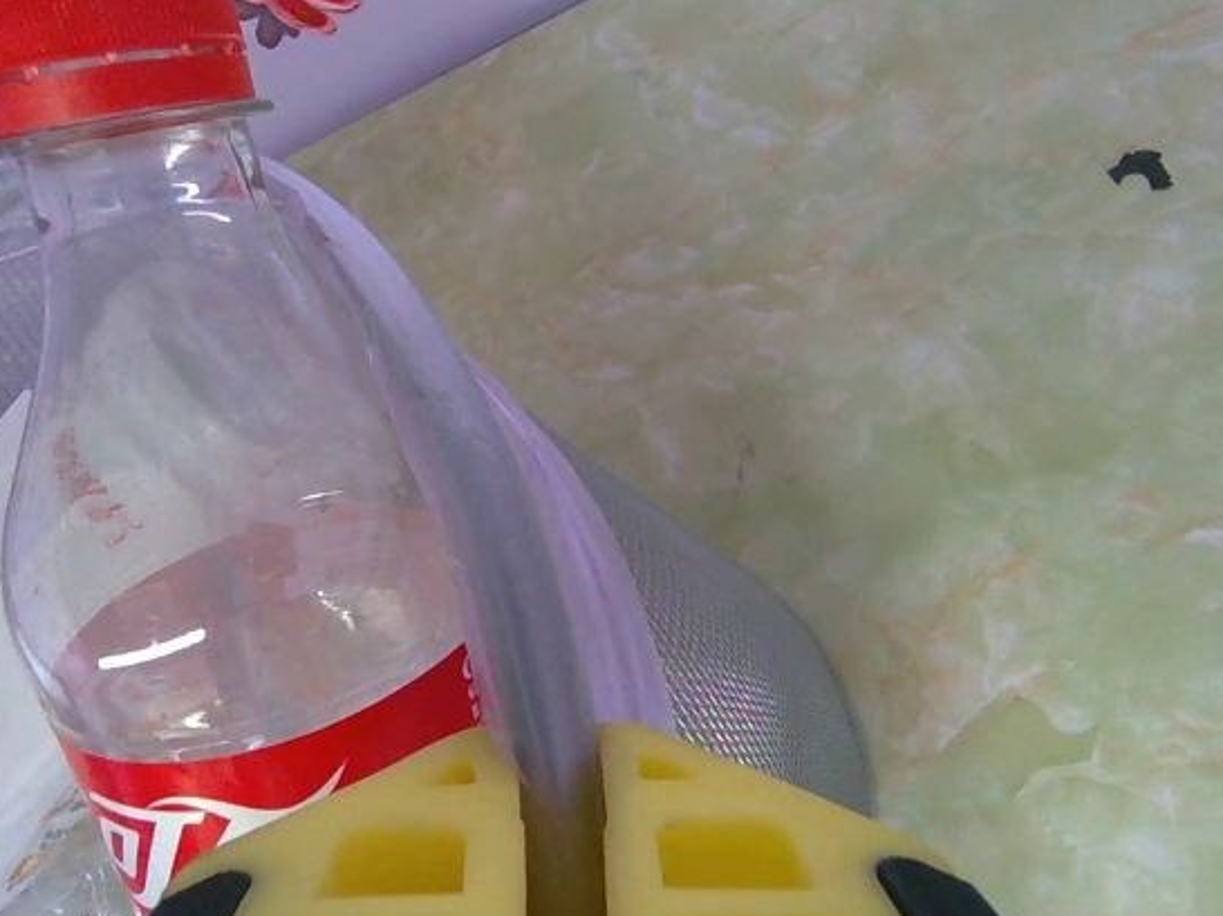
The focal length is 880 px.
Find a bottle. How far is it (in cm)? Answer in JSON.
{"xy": [234, 610], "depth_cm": 9.7}
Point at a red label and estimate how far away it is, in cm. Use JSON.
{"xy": [164, 811], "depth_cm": 9.8}
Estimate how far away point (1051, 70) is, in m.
0.361
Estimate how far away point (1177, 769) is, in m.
0.275
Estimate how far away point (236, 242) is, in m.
0.103
